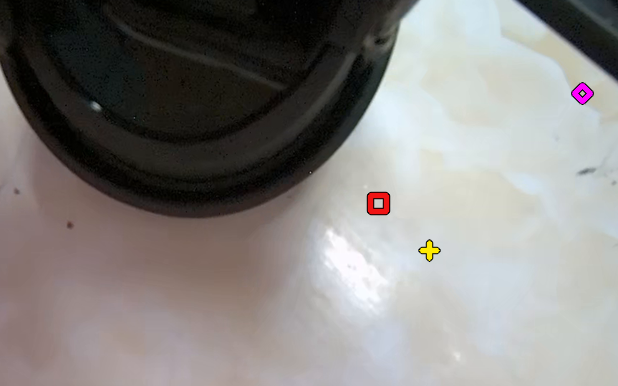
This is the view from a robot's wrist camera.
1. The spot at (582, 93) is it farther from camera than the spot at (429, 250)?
Yep.
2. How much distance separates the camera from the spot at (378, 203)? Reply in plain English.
Approximately 132 millimeters.
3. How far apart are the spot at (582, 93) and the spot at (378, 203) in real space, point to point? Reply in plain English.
It comes to 62 millimeters.
